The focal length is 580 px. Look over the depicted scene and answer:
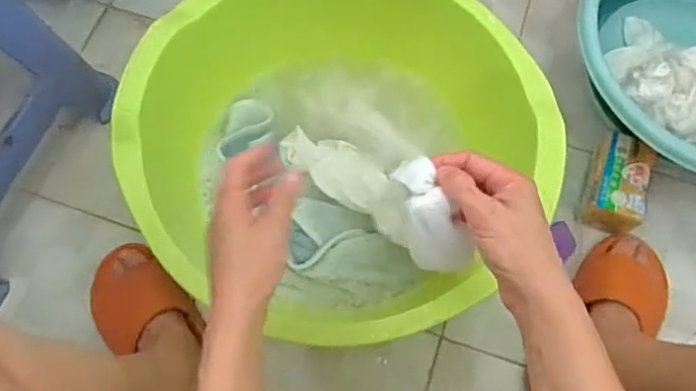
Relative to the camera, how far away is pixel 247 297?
394 millimetres

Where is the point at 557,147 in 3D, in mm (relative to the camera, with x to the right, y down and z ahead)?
(211, -49, 585)

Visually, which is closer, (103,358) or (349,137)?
(103,358)

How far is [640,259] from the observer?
27.88 inches

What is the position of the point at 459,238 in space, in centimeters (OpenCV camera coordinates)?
(8.3, 3.2, 43.9)

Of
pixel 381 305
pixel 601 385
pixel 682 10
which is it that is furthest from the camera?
pixel 682 10

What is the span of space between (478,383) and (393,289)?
0.153 m

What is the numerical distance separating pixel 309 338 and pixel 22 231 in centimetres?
42.1

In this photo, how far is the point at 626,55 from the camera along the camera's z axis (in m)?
0.774

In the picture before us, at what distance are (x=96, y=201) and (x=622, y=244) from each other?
668mm

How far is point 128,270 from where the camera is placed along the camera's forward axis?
69.4 cm

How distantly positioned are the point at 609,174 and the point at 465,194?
1.283 ft

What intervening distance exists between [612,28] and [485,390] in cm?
54.7

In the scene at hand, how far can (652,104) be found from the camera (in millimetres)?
704

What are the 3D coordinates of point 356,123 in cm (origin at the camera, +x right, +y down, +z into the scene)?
(1.0, -9.5, 75.1)

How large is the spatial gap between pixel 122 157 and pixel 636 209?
59.0 centimetres

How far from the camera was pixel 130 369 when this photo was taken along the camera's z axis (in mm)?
455

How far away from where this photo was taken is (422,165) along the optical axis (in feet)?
1.427

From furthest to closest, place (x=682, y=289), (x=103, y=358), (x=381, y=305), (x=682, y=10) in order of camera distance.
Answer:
(x=682, y=10), (x=682, y=289), (x=381, y=305), (x=103, y=358)

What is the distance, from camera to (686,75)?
72.1 cm

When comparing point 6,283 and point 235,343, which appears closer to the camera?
point 235,343

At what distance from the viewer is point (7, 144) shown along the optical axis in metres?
0.648

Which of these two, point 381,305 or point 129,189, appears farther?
point 381,305
